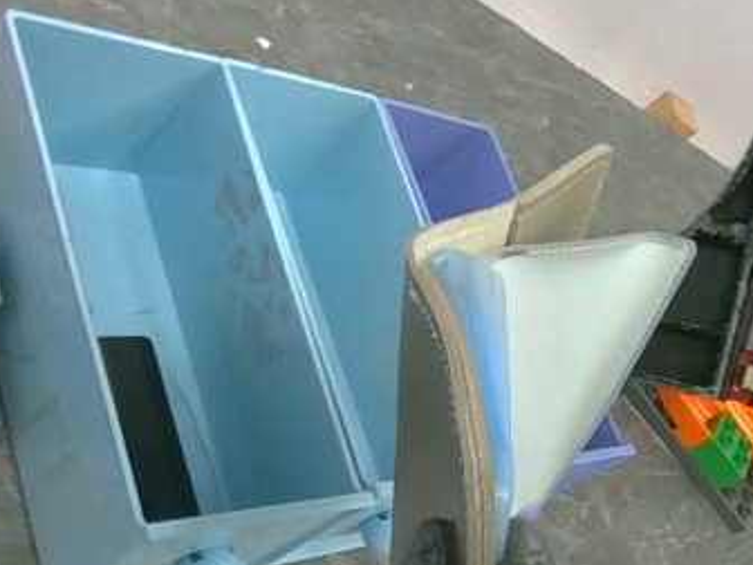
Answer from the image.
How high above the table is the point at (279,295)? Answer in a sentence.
It's 6.8 cm up.

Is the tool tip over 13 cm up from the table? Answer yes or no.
Yes.

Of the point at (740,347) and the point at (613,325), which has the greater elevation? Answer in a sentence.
It's the point at (613,325).

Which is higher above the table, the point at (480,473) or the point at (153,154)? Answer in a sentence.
It's the point at (480,473).

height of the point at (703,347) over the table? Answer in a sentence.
Its height is 13.3 cm.

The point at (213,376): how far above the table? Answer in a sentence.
It's 1.8 cm up.

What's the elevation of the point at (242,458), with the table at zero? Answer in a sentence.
Its height is 2.0 cm.

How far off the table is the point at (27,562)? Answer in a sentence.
Its height is 0.0 cm.

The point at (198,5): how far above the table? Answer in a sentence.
Its height is 0.0 cm.

